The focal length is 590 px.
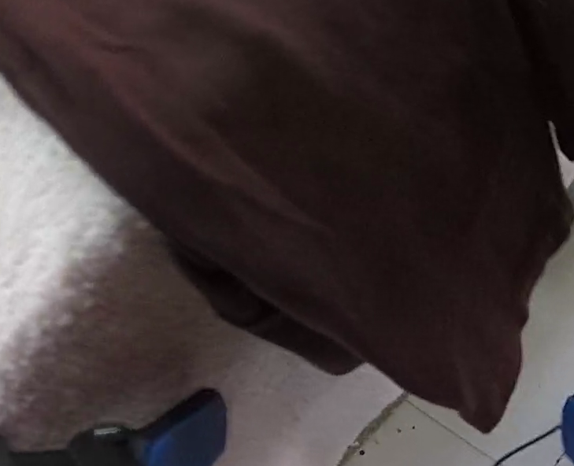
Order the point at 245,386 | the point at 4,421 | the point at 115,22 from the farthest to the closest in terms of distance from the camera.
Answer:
the point at 245,386, the point at 115,22, the point at 4,421

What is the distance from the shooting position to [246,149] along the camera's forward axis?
0.117 metres

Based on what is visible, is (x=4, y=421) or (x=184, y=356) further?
(x=184, y=356)

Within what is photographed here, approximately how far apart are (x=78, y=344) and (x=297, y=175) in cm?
5.8

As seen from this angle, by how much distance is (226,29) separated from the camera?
0.120 metres

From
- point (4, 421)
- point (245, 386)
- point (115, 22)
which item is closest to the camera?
point (4, 421)

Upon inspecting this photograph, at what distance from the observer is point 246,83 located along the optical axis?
11.7 cm

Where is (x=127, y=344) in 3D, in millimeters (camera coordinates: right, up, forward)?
(-36, -24, 124)

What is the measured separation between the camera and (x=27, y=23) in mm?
143

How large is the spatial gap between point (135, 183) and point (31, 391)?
4.9 cm

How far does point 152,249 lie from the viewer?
0.391 ft

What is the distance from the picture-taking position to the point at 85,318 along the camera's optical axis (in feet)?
0.380

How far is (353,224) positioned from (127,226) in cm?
4.8

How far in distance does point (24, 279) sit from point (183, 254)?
0.115 feet

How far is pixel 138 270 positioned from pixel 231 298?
23 mm

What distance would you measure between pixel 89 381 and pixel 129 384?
1.1 cm

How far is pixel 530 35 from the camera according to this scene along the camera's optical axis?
0.141 meters

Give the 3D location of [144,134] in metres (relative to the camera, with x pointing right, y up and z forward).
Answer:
(-0.029, 0.020, 0.115)

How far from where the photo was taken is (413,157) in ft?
0.430

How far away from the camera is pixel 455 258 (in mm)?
145

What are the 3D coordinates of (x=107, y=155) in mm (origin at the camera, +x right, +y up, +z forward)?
(-38, 16, 117)

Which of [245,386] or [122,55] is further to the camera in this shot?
[245,386]
